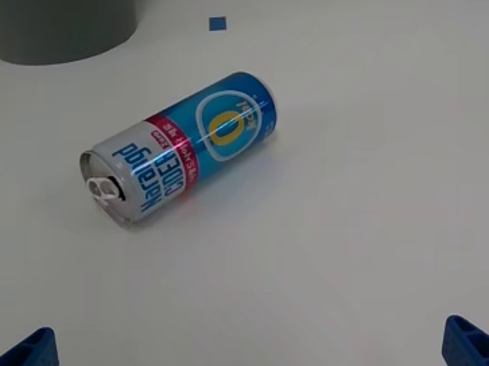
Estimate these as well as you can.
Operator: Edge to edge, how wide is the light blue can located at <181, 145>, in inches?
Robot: Something like 2.0 in.
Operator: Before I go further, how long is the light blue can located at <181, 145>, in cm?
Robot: Best guess, 13.7 cm.
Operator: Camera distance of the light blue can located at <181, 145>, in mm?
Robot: 325 mm or so.
